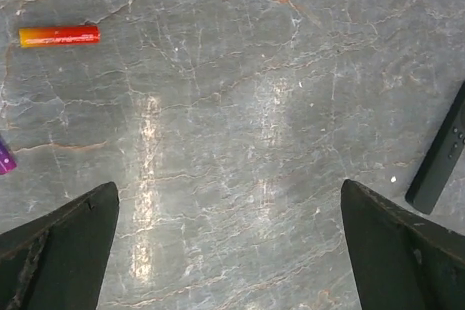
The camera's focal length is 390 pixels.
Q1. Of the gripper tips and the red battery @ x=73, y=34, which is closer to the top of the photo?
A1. The red battery @ x=73, y=34.

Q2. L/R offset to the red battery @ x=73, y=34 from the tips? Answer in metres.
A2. Left by 0.089 meters.

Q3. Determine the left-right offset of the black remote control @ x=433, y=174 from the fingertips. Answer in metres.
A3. Right by 0.210 meters.

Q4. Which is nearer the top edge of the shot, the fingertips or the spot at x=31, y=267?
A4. The fingertips.

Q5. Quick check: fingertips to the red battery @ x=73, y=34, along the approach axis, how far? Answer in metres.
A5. 0.109 meters.

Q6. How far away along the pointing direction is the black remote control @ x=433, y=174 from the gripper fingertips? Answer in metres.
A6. 0.152 meters.

